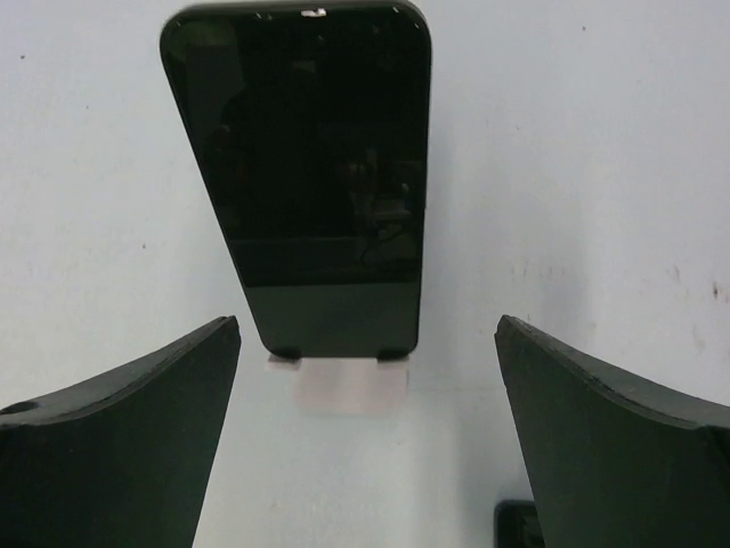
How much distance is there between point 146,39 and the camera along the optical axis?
0.306 m

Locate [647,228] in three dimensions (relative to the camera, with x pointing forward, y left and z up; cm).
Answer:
(25.9, -16.2, 2.9)

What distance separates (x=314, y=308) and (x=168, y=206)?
155 millimetres

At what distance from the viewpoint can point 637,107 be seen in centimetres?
27.3

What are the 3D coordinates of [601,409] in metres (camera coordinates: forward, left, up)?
(0.083, -0.043, -0.024)

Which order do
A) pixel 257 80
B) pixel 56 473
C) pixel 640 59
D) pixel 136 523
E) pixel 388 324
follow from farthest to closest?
pixel 640 59 > pixel 388 324 > pixel 257 80 > pixel 136 523 > pixel 56 473

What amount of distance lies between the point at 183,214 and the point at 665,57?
0.320 metres

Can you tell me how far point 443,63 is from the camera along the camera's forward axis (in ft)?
0.944

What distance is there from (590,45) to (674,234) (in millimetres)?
132

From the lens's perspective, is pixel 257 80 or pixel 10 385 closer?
pixel 257 80

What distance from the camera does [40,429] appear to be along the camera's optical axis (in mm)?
62

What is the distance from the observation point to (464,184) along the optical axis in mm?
271

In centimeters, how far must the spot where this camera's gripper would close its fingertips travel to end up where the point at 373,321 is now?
3.7

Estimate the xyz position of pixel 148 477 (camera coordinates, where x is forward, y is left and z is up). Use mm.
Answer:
(91, 46, -41)

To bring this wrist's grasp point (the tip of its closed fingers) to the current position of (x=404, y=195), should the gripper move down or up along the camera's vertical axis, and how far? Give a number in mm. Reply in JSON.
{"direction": "up", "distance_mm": 43}

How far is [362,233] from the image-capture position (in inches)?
6.04

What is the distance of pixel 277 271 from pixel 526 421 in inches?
3.93

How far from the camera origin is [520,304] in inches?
10.05

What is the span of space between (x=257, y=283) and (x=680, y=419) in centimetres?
14.3

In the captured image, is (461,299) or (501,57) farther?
(501,57)

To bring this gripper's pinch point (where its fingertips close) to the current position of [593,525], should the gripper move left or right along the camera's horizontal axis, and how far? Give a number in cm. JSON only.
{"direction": "right", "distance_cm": 4.5}

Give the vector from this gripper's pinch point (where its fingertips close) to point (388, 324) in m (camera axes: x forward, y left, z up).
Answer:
(0.038, -0.009, -0.003)

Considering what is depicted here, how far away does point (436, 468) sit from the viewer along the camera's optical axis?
24.2 cm

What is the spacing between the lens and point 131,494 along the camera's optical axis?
0.277 feet

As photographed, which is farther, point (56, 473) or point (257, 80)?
point (257, 80)

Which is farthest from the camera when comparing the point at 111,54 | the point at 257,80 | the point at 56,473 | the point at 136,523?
the point at 111,54
